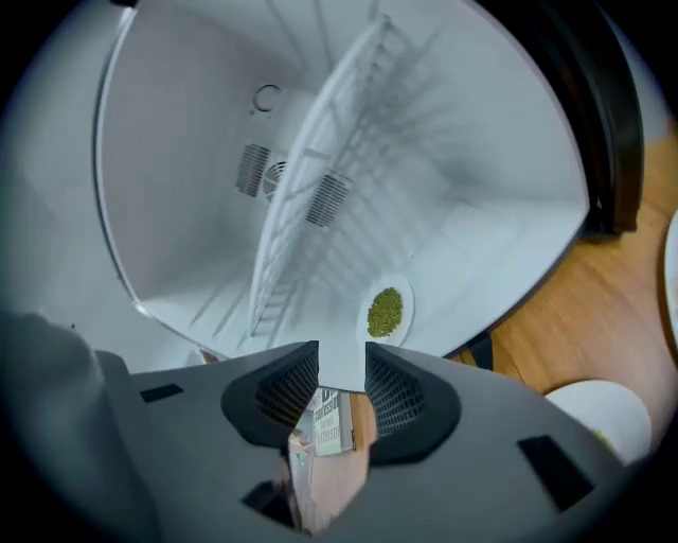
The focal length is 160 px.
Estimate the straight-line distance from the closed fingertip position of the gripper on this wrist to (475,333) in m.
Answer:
0.15

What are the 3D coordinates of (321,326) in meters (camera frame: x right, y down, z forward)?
(-0.035, 0.112, 0.295)

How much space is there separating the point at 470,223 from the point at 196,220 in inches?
17.03

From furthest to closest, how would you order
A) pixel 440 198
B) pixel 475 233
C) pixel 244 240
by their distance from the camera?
pixel 244 240
pixel 440 198
pixel 475 233

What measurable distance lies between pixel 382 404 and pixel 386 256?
268mm

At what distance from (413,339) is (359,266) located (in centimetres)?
18.1

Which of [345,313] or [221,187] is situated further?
[345,313]

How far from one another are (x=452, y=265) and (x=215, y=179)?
0.40m

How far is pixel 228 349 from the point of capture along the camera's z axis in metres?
0.18

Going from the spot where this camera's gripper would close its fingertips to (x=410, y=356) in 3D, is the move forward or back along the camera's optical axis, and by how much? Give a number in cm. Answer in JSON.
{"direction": "back", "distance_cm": 2.6}

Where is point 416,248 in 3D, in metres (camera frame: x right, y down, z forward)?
(0.138, -0.033, 0.272)

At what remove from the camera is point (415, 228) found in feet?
0.91

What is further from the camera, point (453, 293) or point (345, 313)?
point (345, 313)

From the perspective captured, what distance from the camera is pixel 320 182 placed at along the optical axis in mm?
242

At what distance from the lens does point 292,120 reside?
0.19 metres

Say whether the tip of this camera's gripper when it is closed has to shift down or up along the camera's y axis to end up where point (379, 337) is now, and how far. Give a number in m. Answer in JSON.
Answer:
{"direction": "down", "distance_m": 0.065}

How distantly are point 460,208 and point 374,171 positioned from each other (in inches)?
5.70

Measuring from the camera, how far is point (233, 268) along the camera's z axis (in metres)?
0.28

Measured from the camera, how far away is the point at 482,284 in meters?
0.14

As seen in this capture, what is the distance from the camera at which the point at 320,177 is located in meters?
0.23

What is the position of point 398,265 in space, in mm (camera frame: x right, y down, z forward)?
(115, -3, 301)

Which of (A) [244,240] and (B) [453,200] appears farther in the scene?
(A) [244,240]

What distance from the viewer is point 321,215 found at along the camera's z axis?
0.920 ft

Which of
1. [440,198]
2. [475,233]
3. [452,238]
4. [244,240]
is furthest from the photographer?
[244,240]

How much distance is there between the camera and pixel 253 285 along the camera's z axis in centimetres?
14.8

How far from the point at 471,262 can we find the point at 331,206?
0.23 metres

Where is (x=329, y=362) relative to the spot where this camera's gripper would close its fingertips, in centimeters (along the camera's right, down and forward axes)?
(-1.0, 10.9, 14.3)
